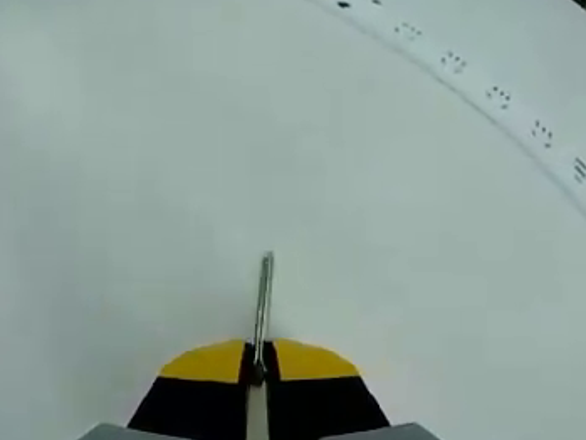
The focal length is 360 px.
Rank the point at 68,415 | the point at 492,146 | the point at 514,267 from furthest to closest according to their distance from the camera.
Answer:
1. the point at 492,146
2. the point at 514,267
3. the point at 68,415

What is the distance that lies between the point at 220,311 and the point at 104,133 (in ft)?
0.354

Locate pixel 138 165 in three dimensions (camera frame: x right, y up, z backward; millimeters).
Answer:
(-72, 25, -153)

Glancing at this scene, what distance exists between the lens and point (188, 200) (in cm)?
15.0

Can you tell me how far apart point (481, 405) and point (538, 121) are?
20.2cm

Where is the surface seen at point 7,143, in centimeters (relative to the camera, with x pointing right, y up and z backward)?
(-15.7, 3.9, -14.7)

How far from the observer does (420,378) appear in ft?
0.422

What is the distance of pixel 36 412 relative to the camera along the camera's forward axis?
3.83 inches

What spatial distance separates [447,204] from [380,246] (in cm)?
4.6

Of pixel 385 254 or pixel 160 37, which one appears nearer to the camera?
pixel 385 254

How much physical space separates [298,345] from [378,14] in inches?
9.81

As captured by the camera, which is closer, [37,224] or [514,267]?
[37,224]

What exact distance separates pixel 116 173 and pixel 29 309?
0.075 meters

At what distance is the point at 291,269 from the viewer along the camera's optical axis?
0.467 ft

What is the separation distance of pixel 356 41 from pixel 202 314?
198 mm

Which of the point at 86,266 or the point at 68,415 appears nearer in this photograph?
the point at 68,415

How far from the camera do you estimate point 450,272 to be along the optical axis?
151 millimetres

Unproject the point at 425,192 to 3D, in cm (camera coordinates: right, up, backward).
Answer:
(6.7, 1.2, -16.9)

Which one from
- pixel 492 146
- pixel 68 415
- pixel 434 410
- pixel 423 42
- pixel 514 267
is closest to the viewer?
pixel 68 415

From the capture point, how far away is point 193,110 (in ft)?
0.568

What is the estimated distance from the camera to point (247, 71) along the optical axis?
191mm

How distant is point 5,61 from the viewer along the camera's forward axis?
0.176 meters

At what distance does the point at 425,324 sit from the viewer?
139mm
